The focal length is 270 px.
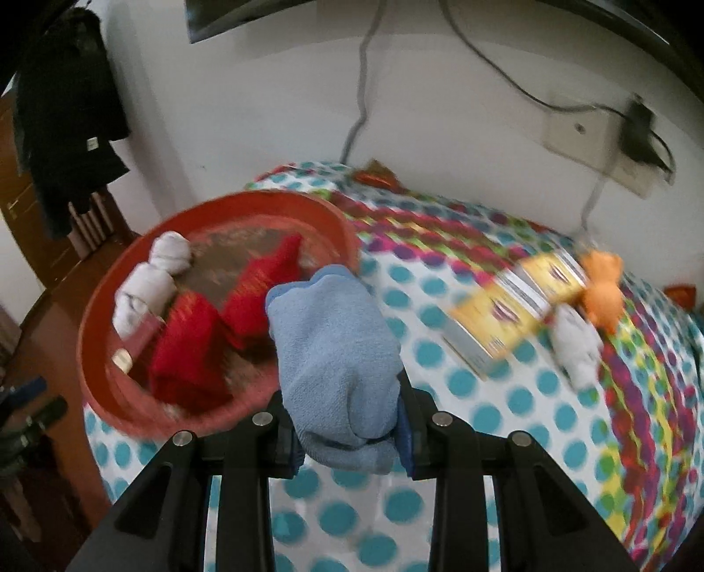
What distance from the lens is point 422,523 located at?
0.388 feet

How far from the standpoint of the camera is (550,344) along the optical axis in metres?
0.192

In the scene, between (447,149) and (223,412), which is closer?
(223,412)

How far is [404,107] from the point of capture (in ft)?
0.971

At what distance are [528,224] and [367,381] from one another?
1.146 ft

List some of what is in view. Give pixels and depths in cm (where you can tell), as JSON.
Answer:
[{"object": "plug", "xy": [639, 135]}, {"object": "white sock roll", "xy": [145, 276], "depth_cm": 22.0}, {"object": "grey sock roll", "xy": [577, 347], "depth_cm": 15.7}, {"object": "light blue sock roll", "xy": [334, 352], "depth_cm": 9.2}, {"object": "orange toy", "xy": [605, 286]}, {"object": "round red tray", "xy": [101, 308]}]

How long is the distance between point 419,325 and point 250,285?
139mm

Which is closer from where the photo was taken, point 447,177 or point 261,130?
point 447,177

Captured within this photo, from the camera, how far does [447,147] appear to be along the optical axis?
31.0 centimetres

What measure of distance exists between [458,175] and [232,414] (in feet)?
1.243

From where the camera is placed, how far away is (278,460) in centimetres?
6.6

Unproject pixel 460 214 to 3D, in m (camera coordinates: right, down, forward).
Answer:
(0.145, -0.112, 0.327)

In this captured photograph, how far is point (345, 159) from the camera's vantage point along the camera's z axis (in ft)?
1.327

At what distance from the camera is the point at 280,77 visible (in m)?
0.332

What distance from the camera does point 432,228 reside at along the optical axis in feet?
1.014

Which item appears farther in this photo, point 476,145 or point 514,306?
point 476,145

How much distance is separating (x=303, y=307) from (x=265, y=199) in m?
0.281

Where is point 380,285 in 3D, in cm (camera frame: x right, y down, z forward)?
(2.8, -1.2, 25.0)
